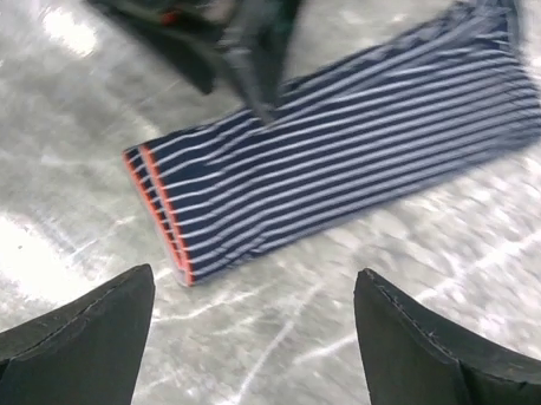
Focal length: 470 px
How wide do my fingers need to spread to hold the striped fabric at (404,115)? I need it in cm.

Edge to edge, the striped fabric at (404,115) spans 8.8 cm.

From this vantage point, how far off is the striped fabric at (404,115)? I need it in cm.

The estimated depth of the striped fabric at (404,115) from the camera is 27.9 cm.

